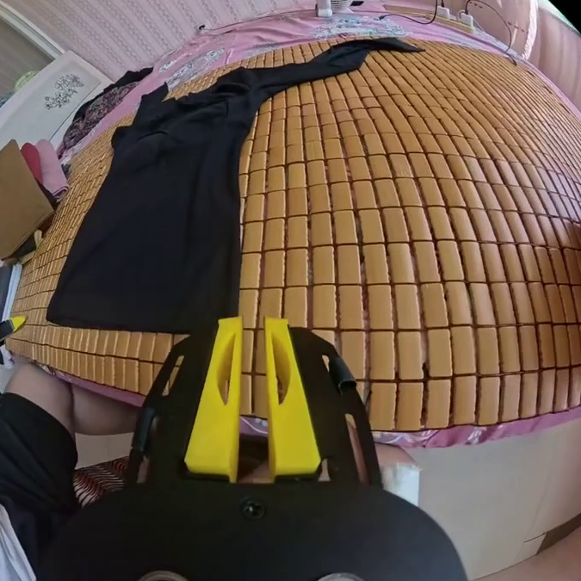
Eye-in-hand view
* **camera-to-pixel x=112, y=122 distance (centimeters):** 57.8
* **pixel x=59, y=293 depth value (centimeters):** 29.5
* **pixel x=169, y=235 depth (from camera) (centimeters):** 25.4
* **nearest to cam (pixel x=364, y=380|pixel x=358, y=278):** pixel x=364, y=380
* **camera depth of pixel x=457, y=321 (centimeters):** 16.4
